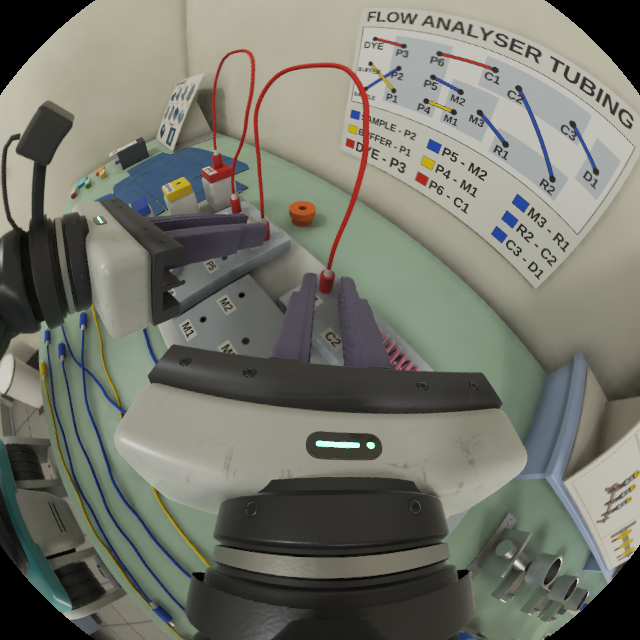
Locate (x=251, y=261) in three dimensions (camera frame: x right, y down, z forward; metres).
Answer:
(-0.077, -0.065, 0.251)

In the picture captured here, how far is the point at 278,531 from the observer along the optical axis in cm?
2.9

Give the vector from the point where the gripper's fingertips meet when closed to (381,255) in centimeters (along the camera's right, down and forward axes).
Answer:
(8.6, -6.9, 13.2)

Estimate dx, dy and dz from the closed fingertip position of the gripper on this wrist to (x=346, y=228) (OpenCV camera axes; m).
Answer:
(0.037, -0.121, 0.157)

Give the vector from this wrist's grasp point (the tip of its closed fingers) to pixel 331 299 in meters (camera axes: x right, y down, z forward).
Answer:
(0.005, 0.009, 0.024)

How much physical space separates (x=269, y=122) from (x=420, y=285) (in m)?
0.568

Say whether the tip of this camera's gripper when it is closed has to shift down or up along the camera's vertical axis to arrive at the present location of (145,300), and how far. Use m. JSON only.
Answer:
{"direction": "down", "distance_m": 0.019}

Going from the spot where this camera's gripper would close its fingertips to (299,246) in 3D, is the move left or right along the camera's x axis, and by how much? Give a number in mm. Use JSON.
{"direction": "left", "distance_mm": 33}

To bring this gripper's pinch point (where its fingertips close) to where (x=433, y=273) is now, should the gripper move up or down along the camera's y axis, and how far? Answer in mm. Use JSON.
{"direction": "up", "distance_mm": 44}

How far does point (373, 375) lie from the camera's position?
7.8 centimetres

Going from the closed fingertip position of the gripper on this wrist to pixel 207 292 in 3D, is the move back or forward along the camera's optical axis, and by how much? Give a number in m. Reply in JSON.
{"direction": "forward", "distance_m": 0.029}

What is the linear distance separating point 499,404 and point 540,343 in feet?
1.172

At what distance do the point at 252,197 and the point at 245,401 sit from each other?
0.431 m

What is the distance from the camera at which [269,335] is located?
20.5 cm

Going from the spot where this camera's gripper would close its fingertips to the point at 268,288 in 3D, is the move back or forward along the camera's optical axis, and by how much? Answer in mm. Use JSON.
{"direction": "forward", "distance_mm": 46}

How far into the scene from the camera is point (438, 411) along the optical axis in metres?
0.066

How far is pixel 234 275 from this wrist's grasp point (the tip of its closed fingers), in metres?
0.112

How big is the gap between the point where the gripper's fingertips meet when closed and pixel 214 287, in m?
0.126

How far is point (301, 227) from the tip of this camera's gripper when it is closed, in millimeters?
193

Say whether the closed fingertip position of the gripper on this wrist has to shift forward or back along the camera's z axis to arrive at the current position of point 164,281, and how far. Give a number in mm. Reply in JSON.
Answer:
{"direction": "back", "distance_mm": 96}
